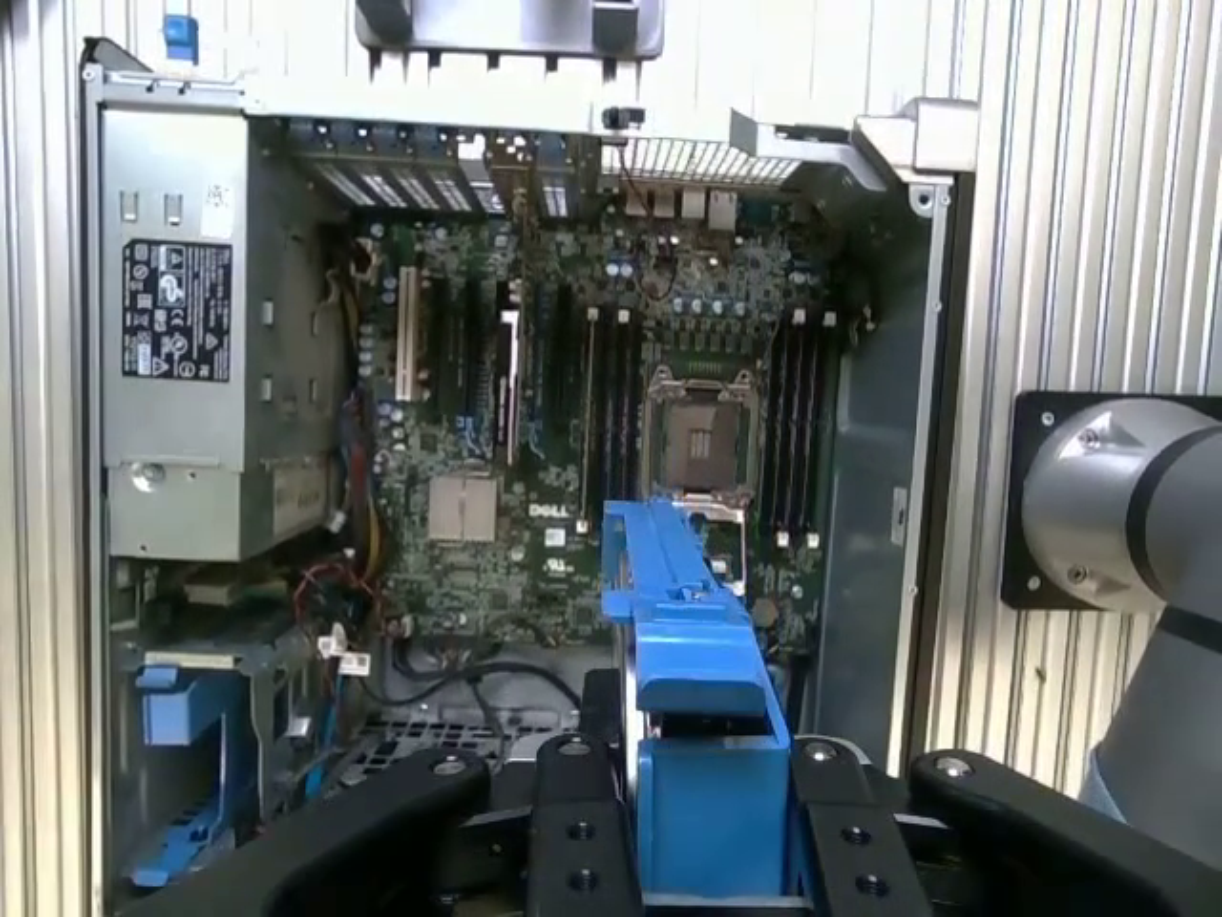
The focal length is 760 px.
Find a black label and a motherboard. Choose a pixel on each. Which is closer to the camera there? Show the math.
Black label: pixel (176, 281), depth ~ 35.1 cm
Motherboard: pixel (554, 371), depth ~ 50.3 cm
Compare the depths: 35.1 < 50.3
Closer: black label
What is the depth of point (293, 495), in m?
0.427
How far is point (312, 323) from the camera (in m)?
0.438
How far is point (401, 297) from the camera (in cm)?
49.1
